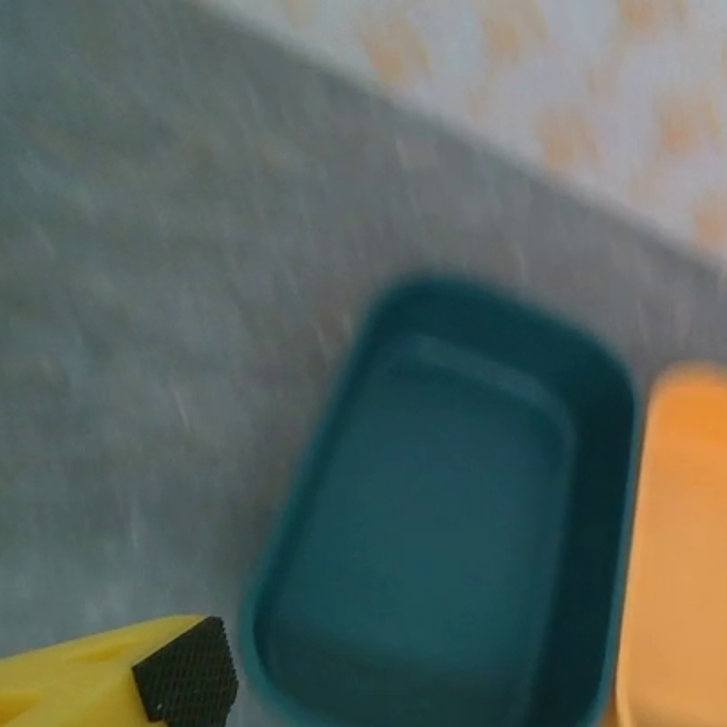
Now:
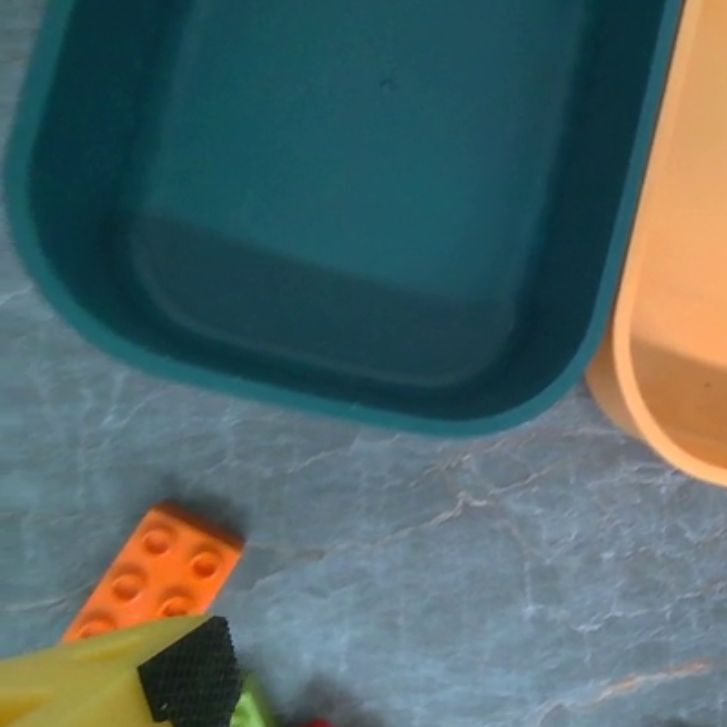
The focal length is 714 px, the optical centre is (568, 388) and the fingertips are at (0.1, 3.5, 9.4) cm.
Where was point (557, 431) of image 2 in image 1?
out of view
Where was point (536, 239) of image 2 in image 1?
[546, 635]
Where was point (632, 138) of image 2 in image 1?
[615, 559]
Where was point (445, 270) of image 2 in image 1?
[480, 656]
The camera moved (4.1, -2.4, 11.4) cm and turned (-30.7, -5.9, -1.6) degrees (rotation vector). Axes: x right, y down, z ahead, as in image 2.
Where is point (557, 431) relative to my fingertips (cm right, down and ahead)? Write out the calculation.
In image 1: out of view, so can't triangulate
Depth by eye ≈ 29.1 cm
Right of the camera = (x − centre x) × depth ÷ focal length = (557 − 568) × 29.1 ÷ 714 = -0.4 cm
Down from the camera = (y − centre y) × depth ÷ focal length = (431 − 388) × 29.1 ÷ 714 = 1.8 cm
From the fingertips = (right, down, depth) − fingertips = (-0.4, 1.8, 29.1) − (0.1, 3.5, 9.4) = (-0.5, -1.7, 19.7) cm
Between the fingers? no
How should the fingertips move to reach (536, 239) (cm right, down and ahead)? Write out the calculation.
In image 1: (546, 635)
Lens distortion: small
With the camera's turn undone = (546, 635) rotated by (30.7, 5.9, 1.6) degrees = (620, 241)
Parallax in x = 620 − 536 = 84 px
Pixels from centre = 620 − 568 = 52 px
Depth = (focal length × move right − pixels from centre × move ahead) ÷ parallax = (714 × 4.1 − 52 × 11.4) ÷ 84 = (2927.4 − 592.8) ÷ 84 = 2334.6 ÷ 84 = 27.8 cm
Right of the camera = (x − centre x) × depth ÷ focal length = (536 − 568) × 27.8 ÷ 714 = -1.2 cm
Down from the camera = (y − centre y) × depth ÷ focal length = (239 − 388) × 27.8 ÷ 714 = -5.8 cm
From the fingertips = (right, down, depth) − fingertips = (-1.2, -5.8, 27.8) − (0.1, 3.5, 9.4) = (-1.3, -9.3, 18.4) cm
Between the fingers? no
